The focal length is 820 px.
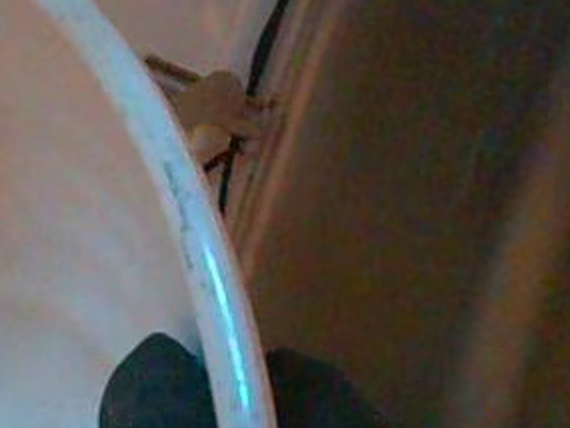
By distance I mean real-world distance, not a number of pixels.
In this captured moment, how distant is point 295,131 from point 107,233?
0.411 meters

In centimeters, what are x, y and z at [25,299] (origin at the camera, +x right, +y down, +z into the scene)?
(-3.9, 1.3, 11.8)

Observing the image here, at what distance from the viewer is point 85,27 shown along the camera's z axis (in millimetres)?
74

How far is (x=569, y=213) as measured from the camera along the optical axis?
0.508 meters

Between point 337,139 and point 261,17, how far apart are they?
152 millimetres

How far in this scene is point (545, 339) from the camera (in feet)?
1.567

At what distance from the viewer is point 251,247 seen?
486 millimetres

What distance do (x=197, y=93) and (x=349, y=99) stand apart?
0.093 m

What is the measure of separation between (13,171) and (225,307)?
54 millimetres

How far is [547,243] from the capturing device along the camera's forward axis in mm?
508

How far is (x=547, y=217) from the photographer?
1.687 ft

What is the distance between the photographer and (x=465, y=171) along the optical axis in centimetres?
52.3

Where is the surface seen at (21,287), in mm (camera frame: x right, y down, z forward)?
(-40, 11, 118)

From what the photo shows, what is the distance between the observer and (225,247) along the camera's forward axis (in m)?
0.070

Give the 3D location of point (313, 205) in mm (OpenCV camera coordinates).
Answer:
(16, -3, 499)

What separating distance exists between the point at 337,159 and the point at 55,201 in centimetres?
40.7

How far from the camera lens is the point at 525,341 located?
0.484 meters
